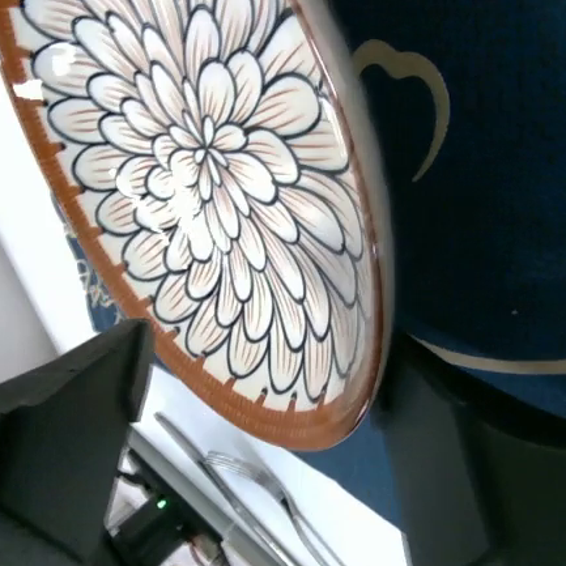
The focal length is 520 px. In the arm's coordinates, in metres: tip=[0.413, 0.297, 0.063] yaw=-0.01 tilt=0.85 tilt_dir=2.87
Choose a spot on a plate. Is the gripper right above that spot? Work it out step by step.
Plate: pixel (188, 99)
Going straight down, the gripper lands at: (323, 289)
Offset right in the picture ≈ -0.065 m
Offset up in the picture ≈ 0.043 m
Picture right, in the arm's axes = (cos(yaw), sin(yaw)) = (cos(-0.01), sin(-0.01)) = (1.000, -0.010)
Picture up, in the arm's axes = (-sin(yaw), cos(yaw)) = (0.010, 1.000)
Move = offset right · picture right + offset up · picture up = -0.065 · (1.000, -0.010) + 0.043 · (0.010, 1.000) = (-0.065, 0.044) m
Goal = tip + move = (0.413, 0.297) + (-0.065, 0.044) = (0.348, 0.341) m
Length of the move = √((-0.065)² + 0.044²) = 0.078 m
Lined up (within 0.02 m)? 0.078 ≥ 0.02, so no
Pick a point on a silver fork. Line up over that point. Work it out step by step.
Silver fork: pixel (263, 477)
Going straight down, the gripper lands at: (323, 289)
Offset right in the picture ≈ -0.053 m
Offset up in the picture ≈ -0.206 m
Picture right, in the arm's axes = (cos(yaw), sin(yaw)) = (cos(-0.01), sin(-0.01)) = (1.000, -0.010)
Picture up, in the arm's axes = (-sin(yaw), cos(yaw)) = (0.010, 1.000)
Move = offset right · picture right + offset up · picture up = -0.053 · (1.000, -0.010) + (-0.206) · (0.010, 1.000) = (-0.055, -0.205) m
Goal = tip + move = (0.413, 0.297) + (-0.055, -0.205) = (0.358, 0.092) m
Length of the move = √((-0.055)² + (-0.205)²) = 0.212 m
Lined up before moving (within 0.02 m)? 0.212 ≥ 0.02, so no
